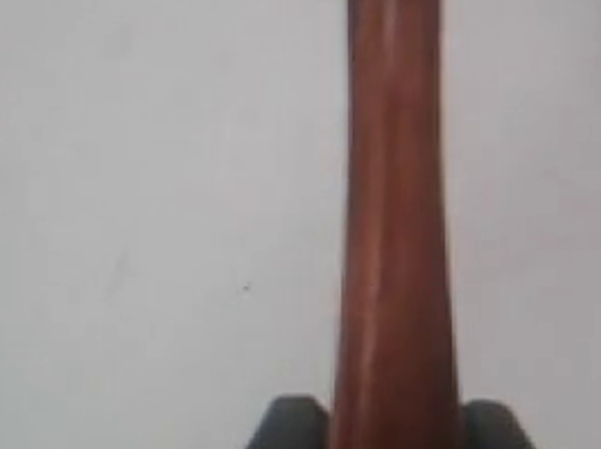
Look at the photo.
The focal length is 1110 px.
Give the depth of the surface at column 534, row 127 relative to the camera. Measure in centimeters.
Answer:
24.7
Estimate the camera's range to the spoon handle at column 392, row 84. Measure in centimeters.
Answer:
9.4
What's the range from the camera to the surface at column 376, row 73 (centimeters)?
Answer:
9.5
distance from camera to the surface at column 145, row 249 (centimeters)?
Answer:
23.4
How far off is the surface at column 152, row 380 from whoever took this picture (centimeters)?
Answer:
24.6
how far away is the surface at column 547, row 138 from the camera in this shot
Measure in centimeters.
Answer:
24.8
